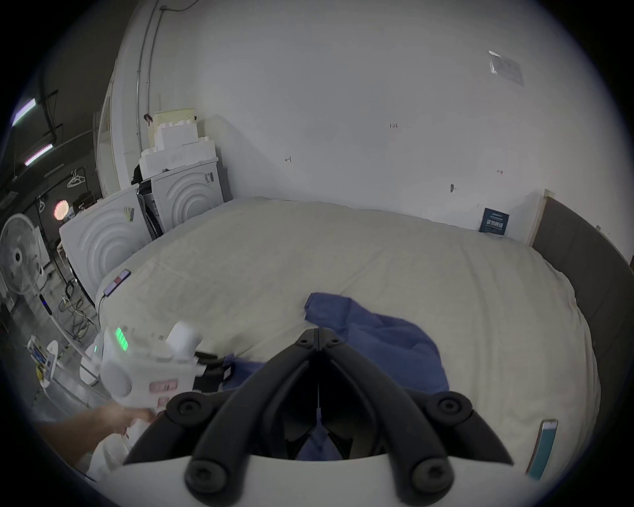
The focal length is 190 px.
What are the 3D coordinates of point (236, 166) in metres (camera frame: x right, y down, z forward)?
(-0.642, -0.700, 1.306)

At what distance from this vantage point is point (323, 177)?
107.2cm

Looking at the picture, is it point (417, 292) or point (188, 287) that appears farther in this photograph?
point (188, 287)

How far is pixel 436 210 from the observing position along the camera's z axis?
2.857 ft

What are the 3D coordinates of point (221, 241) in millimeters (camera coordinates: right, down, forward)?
(-390, -51, 702)

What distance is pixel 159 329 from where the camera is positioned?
342 millimetres

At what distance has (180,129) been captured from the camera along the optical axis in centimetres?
87.2

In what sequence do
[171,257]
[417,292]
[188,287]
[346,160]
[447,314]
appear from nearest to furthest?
[447,314], [417,292], [188,287], [171,257], [346,160]

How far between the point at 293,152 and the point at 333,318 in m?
1.058

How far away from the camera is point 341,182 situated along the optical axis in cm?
103.8

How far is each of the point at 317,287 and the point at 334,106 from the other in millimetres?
971

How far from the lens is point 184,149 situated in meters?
0.964

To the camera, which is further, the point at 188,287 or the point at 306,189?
the point at 306,189

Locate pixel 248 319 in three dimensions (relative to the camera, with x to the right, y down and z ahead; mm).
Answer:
(-153, 147, 388)

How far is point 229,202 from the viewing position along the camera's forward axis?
1.184m

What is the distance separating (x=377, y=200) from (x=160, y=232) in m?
1.398

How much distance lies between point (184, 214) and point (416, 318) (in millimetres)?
1394

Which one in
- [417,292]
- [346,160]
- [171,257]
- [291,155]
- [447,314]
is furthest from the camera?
[291,155]

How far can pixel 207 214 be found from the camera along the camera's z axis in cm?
102.5

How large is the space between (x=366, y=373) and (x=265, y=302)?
0.399 meters

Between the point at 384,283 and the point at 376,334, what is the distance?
169 mm

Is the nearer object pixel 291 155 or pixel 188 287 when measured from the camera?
pixel 188 287

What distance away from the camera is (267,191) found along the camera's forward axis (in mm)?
1299
